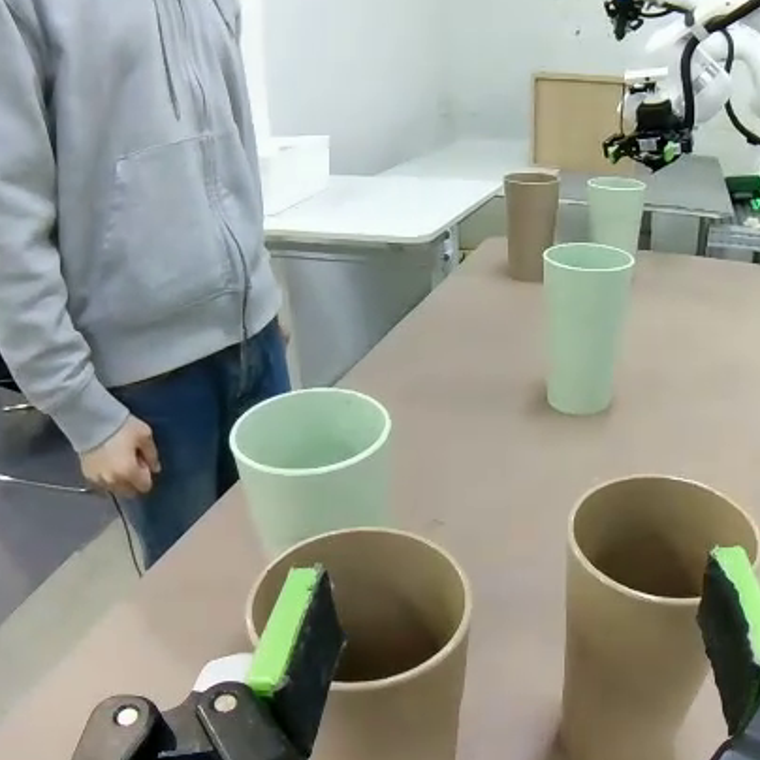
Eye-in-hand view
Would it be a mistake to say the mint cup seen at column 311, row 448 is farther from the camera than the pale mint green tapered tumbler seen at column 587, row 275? Yes.
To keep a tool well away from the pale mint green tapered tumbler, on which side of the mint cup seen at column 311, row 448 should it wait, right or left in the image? Left.
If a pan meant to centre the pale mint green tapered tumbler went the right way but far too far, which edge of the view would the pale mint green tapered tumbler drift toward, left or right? Left.
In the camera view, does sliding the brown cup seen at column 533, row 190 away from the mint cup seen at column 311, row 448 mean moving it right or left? Right.
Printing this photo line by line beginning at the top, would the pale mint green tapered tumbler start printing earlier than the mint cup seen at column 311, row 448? Yes.
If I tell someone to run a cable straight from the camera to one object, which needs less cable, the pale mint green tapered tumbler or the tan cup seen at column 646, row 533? The tan cup.
